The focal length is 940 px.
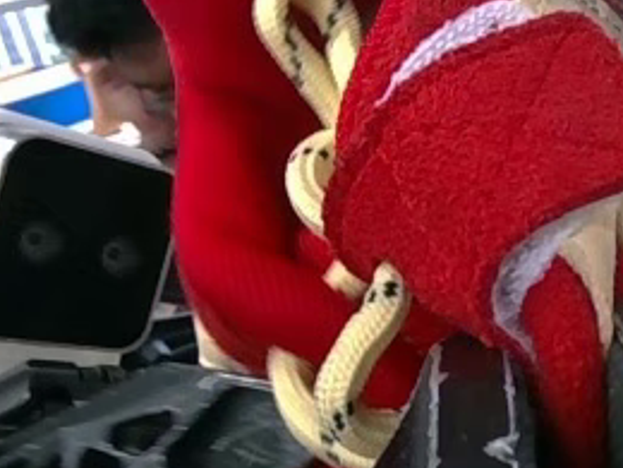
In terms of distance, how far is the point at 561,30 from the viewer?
0.083m

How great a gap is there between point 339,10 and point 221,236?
0.098 ft

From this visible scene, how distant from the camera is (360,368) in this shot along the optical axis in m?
0.095

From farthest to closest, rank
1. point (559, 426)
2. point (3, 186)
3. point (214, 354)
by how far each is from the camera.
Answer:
point (3, 186) → point (214, 354) → point (559, 426)

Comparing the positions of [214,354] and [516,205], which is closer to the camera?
[516,205]

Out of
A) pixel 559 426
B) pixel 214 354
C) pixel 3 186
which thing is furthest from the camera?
pixel 3 186

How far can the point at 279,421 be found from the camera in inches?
4.87

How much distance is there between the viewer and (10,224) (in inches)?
7.52

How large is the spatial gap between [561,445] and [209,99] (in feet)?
0.229

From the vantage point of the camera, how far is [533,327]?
0.256ft

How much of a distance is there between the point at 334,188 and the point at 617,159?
0.030 m

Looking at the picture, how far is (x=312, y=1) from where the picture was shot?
0.110 metres

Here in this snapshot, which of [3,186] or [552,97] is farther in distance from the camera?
[3,186]

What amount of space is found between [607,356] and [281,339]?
0.138 ft

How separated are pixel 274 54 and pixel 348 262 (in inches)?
1.18

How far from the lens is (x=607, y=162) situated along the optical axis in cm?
7.8

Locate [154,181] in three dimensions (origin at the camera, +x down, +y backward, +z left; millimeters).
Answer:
(-11, -207, 32)

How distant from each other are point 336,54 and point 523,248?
0.124 ft

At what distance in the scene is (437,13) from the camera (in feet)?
0.291

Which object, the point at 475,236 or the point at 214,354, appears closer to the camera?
the point at 475,236

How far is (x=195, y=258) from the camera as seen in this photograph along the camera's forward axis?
11.5 centimetres

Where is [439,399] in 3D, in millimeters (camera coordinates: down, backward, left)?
(12, -70, -10)

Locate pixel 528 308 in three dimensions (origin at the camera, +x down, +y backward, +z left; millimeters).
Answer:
(6, -79, -19)
